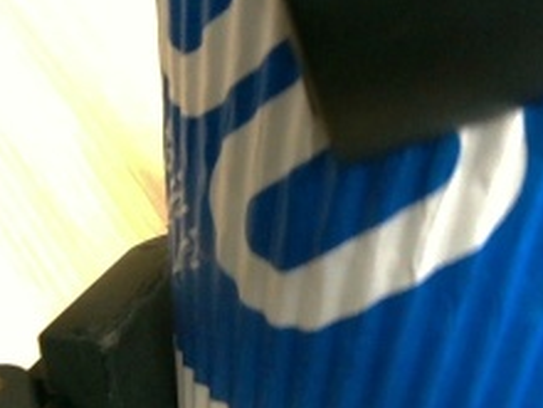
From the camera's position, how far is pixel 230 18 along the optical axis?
1.92 inches

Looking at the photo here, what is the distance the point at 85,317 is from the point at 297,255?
0.035 metres

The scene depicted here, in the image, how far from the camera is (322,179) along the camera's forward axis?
47mm

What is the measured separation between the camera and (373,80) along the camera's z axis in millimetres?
43

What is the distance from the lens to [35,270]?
185mm

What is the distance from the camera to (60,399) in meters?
0.068

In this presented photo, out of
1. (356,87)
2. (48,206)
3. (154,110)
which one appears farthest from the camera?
(154,110)

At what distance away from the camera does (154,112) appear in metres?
0.300

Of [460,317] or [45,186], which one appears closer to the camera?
[460,317]

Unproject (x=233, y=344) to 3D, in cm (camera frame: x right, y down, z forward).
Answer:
(-0.4, 1.5, 5.7)

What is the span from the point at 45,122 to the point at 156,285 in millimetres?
184

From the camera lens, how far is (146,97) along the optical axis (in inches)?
12.02

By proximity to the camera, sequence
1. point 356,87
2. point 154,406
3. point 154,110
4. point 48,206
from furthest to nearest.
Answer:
point 154,110 → point 48,206 → point 154,406 → point 356,87

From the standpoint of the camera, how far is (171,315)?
7.7 cm

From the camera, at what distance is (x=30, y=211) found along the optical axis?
0.200 meters

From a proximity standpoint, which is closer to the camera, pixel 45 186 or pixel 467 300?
pixel 467 300

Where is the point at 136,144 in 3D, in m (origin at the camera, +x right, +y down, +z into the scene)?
(-0.062, -0.028, 0.270)

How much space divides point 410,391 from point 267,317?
0.016 m

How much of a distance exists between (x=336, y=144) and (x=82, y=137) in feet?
0.721

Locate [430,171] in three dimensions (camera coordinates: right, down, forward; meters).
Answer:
(0.013, -0.003, 0.043)

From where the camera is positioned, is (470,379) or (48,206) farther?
(48,206)

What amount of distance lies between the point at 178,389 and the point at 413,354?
0.038 meters

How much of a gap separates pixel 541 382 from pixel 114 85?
0.277 m
